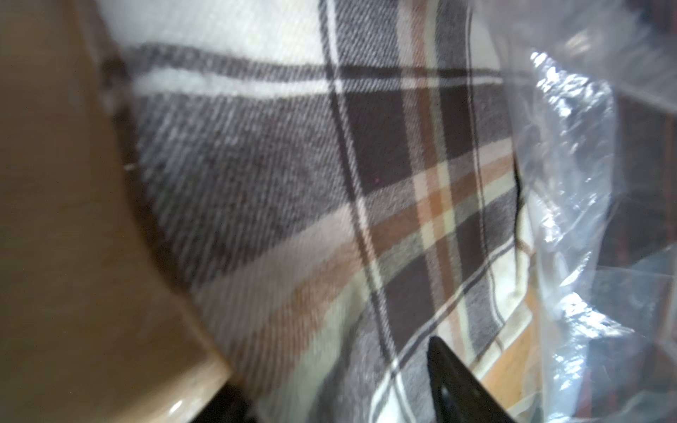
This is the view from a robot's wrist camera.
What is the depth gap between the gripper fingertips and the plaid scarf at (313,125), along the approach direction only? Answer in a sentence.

To be level with the plaid scarf at (313,125), the gripper must still advance 3.1 cm.

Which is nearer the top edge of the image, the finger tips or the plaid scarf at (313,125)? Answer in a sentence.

The plaid scarf at (313,125) is nearer the top of the image than the finger tips.

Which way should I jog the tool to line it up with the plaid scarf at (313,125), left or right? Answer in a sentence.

From the hand's current position, the plaid scarf at (313,125) is to the left.

